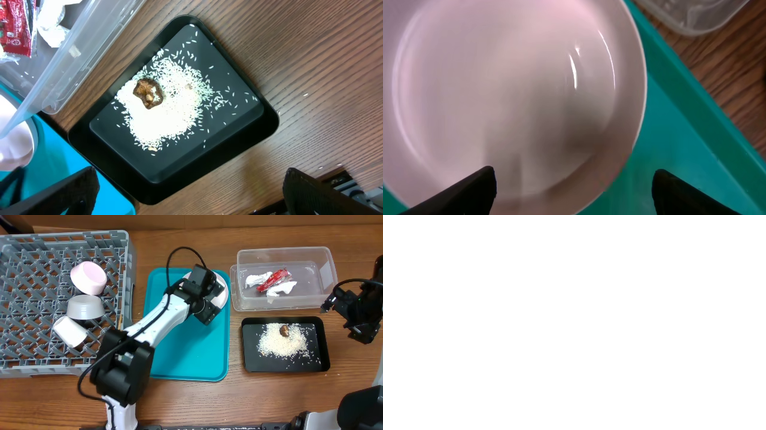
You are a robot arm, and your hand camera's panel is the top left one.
Could a parallel gripper set to 4.5 inches close around the black tray near column 240, row 127? Reply YES or NO.

NO

What depth would a depth sensor at the camera report for the black tray near column 240, row 127 (inches)?

11.6

